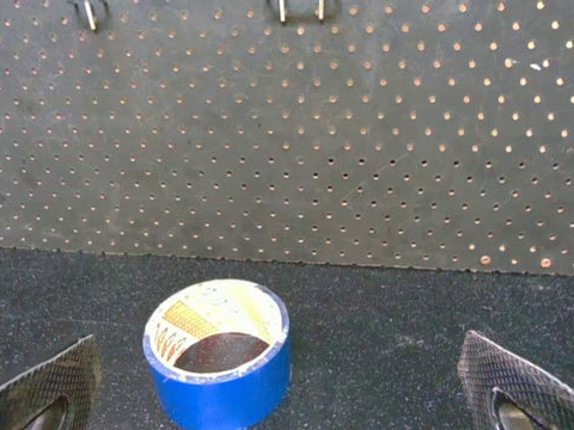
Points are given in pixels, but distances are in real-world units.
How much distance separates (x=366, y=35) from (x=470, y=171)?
0.14 meters

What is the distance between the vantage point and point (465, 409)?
0.802 ft

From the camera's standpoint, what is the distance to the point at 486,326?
0.30 meters

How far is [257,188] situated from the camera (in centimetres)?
35.5

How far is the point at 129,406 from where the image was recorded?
252 millimetres

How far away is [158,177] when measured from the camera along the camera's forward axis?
363 millimetres

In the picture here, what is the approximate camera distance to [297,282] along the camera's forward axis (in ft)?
1.17

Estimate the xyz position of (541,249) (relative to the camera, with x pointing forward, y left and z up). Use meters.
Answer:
(0.346, -0.224, -0.030)

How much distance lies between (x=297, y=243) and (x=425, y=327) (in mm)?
134

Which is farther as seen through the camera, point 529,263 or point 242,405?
point 529,263

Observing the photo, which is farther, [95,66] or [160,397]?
[95,66]

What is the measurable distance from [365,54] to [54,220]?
1.118ft

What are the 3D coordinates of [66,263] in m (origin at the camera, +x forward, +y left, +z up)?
(0.393, 0.225, -0.049)

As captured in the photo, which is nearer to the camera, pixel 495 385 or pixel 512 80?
pixel 495 385

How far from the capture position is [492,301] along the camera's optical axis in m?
0.33

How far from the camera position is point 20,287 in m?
0.36

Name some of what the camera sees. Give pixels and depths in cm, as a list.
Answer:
- tape (218, 352): 28.8 cm

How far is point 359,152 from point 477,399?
10.17 inches
